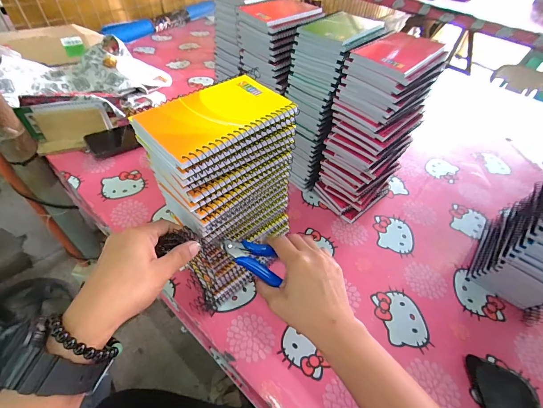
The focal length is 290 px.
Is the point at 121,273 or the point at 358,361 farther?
the point at 358,361

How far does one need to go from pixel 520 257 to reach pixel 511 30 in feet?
5.913

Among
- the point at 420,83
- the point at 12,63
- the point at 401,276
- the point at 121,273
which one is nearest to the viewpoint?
the point at 121,273

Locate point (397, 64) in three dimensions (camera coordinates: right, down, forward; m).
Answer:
(0.159, -0.176, 0.360)

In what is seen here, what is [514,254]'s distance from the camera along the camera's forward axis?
0.401m

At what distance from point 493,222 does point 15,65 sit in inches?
44.48

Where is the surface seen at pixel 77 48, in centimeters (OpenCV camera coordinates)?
(-56.1, -45.0, 82.4)

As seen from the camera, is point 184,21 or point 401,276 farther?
point 184,21

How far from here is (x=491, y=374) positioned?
0.364m

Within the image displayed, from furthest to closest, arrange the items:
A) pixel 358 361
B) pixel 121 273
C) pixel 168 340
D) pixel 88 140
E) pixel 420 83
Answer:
pixel 168 340 > pixel 88 140 > pixel 420 83 > pixel 358 361 > pixel 121 273

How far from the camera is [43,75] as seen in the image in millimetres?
732

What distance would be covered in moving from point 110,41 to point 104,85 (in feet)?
0.539

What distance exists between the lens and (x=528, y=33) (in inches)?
59.30

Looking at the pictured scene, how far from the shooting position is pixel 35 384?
186mm

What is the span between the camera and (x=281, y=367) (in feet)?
1.250

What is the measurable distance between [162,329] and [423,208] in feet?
3.574

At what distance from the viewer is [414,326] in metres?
0.424

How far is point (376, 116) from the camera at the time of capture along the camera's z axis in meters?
0.399

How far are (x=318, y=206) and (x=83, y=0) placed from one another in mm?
1144

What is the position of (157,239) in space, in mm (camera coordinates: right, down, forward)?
(-108, 33, 270)

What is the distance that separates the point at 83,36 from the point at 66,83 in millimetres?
213

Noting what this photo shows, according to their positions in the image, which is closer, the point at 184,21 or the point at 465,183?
the point at 465,183

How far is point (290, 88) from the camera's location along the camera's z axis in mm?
496
